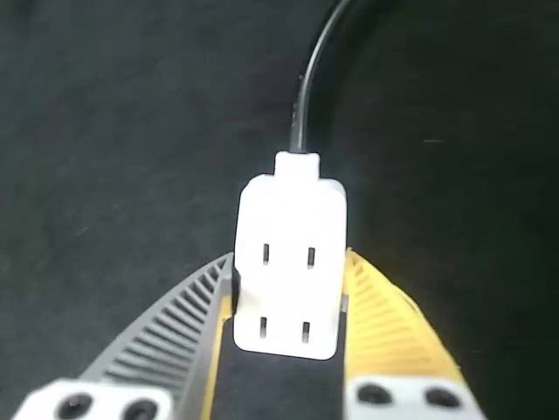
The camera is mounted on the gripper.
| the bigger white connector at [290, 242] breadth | 2.7 cm |
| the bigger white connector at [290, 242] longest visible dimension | 5.3 cm |
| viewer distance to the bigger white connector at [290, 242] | 9.9 cm |
